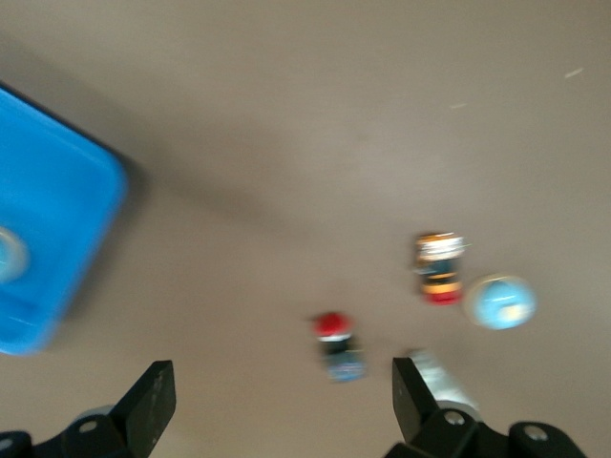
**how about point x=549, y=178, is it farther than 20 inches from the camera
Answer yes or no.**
No.

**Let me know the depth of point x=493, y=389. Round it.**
Approx. 19 inches.

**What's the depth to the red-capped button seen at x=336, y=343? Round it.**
Approx. 17 inches.

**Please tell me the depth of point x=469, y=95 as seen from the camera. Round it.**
Approx. 16 inches.

